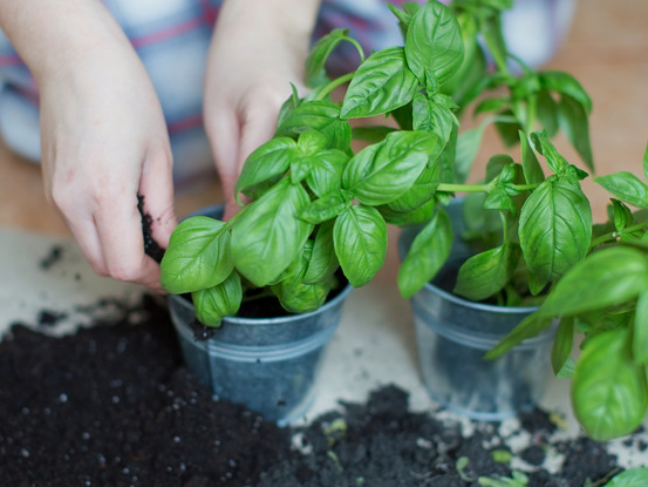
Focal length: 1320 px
1. How long is the small metal bucket near [470, 340], measured along its longest visible side? Say it as you would aloud.
thirteen centimetres
